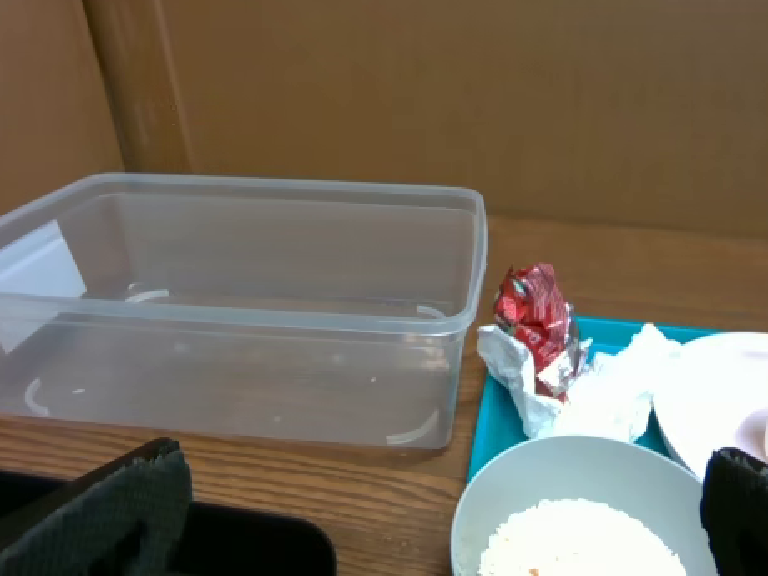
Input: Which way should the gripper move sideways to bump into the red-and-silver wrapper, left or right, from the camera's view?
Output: right
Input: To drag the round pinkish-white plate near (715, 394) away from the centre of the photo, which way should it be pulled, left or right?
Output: right
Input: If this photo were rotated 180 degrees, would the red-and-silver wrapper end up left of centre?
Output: yes
